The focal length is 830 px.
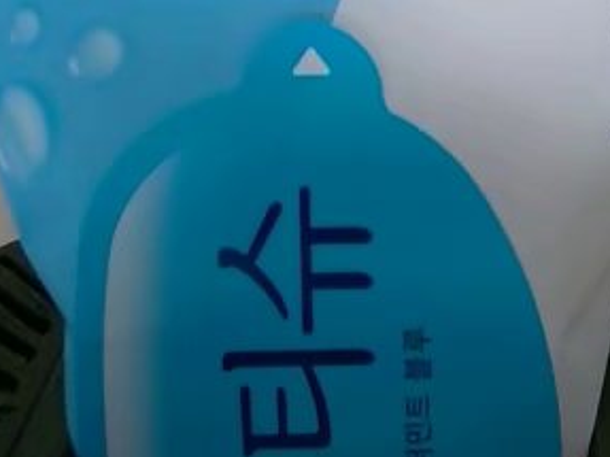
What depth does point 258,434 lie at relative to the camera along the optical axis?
0.081 meters

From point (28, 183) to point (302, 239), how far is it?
0.088 feet

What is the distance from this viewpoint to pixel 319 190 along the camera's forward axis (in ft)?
0.253

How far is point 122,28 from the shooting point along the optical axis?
0.076 m

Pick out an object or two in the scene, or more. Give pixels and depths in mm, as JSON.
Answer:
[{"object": "wipes pack", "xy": [315, 145], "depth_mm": 76}]

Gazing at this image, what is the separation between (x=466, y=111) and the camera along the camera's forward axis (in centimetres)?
7.5

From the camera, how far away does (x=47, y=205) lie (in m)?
0.082

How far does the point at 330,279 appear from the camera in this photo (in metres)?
0.078

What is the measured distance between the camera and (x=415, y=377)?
0.080 m

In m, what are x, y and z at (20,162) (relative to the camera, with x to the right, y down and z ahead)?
(-0.027, -0.006, 0.083)

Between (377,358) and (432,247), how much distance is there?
0.038 feet

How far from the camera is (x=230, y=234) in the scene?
7.8 centimetres

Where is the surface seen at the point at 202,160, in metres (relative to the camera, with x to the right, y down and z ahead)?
(-0.009, -0.006, 0.077)

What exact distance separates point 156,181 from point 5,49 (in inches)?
0.75

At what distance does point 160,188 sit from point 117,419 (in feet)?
0.073
